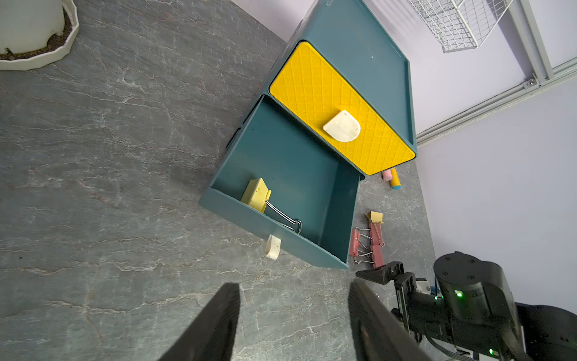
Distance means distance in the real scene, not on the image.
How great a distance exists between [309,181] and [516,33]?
67.7cm

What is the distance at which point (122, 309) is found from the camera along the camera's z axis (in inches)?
8.70

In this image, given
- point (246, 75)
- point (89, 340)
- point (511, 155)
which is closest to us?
point (89, 340)

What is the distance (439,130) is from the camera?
0.813m

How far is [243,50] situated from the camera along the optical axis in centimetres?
44.7

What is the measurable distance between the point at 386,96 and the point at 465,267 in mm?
220

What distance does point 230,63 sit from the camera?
16.26 inches

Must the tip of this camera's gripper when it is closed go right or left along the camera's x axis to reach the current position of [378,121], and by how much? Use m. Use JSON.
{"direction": "right", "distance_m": 0.095}

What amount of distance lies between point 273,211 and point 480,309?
0.900 ft

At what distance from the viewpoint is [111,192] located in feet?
0.803

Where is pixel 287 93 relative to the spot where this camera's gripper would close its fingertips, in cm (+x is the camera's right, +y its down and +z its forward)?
(-0.4, -13.8, 12.9)

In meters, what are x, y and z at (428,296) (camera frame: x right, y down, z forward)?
(0.208, 0.168, 0.306)

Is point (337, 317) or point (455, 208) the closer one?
point (337, 317)

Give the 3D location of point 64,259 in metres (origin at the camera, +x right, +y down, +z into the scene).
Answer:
(-0.233, 0.079, 0.208)

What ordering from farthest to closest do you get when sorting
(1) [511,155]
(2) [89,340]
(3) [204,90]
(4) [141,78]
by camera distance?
1. (1) [511,155]
2. (3) [204,90]
3. (4) [141,78]
4. (2) [89,340]

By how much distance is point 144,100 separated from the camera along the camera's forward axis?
0.298m

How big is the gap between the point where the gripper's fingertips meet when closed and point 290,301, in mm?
275

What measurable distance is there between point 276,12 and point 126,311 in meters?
0.607

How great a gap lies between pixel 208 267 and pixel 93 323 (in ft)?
0.382

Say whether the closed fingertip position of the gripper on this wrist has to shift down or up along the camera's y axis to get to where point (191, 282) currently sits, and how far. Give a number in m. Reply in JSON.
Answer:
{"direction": "down", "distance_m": 0.077}

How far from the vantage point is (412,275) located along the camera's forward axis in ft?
1.116

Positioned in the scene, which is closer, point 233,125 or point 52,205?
point 52,205

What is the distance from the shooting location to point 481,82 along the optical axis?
26.02 inches

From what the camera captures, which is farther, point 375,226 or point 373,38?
point 375,226

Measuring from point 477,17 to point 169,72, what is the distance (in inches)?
27.11

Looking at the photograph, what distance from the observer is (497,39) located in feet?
1.791

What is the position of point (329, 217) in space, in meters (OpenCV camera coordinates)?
(0.061, 0.058, 0.315)
